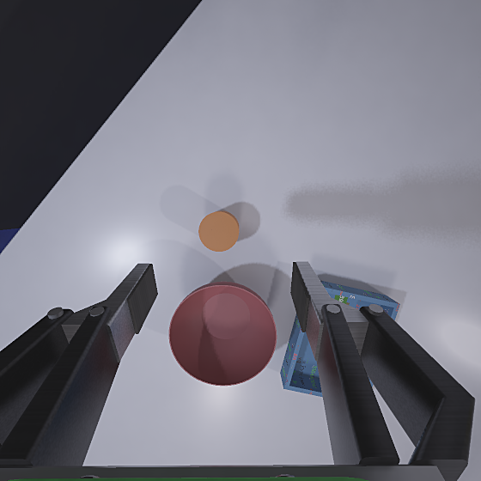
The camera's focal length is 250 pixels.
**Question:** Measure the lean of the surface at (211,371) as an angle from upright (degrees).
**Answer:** 14

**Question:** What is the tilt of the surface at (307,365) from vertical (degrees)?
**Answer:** 90

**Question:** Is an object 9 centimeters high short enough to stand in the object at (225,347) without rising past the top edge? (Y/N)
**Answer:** N

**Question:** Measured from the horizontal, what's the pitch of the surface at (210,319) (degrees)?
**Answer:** 0

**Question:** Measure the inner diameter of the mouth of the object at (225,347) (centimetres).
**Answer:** 10

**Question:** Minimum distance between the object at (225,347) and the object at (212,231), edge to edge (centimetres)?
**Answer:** 3

